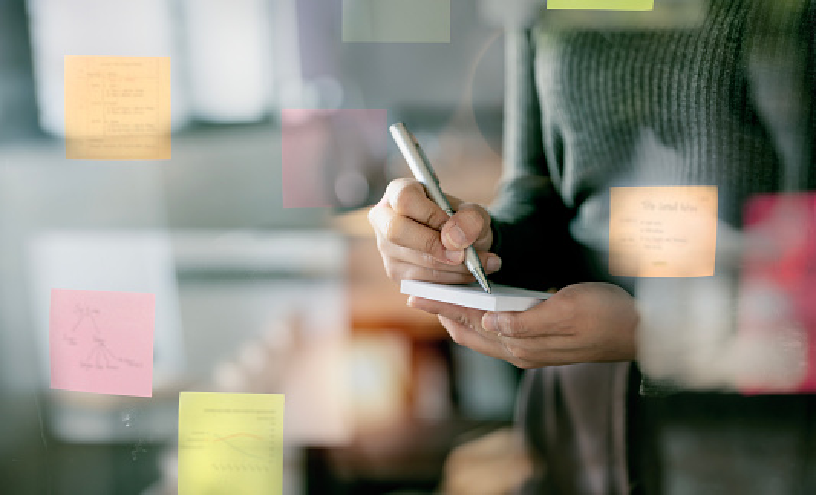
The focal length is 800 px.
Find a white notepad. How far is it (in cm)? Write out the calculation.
Pixel: (476, 295)
Endpoints: (400, 288), (551, 295)
Apparent size = √((551 - 400)² + (295 - 288)²) = 151 px
True size ≈ 9.9 cm
Distance = focal length × true size / apparent size = 800 × 9.9 / 151 = 52.5 cm
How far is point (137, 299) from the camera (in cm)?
58.8
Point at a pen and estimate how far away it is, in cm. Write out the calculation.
Pixel: (434, 190)
Endpoints: (397, 123), (490, 293)
Apparent size = √((490 - 397)² + (293 - 123)²) = 194 px
True size ≈ 13.4 cm
Distance = focal length × true size / apparent size = 800 × 13.4 / 194 = 55.3 cm
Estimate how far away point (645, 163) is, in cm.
56.0
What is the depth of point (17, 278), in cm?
59.5
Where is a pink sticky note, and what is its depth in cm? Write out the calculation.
Pixel: (101, 342)
Endpoints: (51, 298), (152, 390)
Apparent size = √((152 - 51)² + (390 - 298)²) = 137 px
True size ≈ 10.2 cm
Distance = focal length × true size / apparent size = 800 × 10.2 / 137 = 59.6 cm
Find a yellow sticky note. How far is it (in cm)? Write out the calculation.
Pixel: (663, 232)
Endpoints: (610, 235), (715, 227)
Apparent size = √((715 - 610)² + (235 - 227)²) = 105 px
True size ≈ 7.5 cm
Distance = focal length × true size / apparent size = 800 × 7.5 / 105 = 57.1 cm
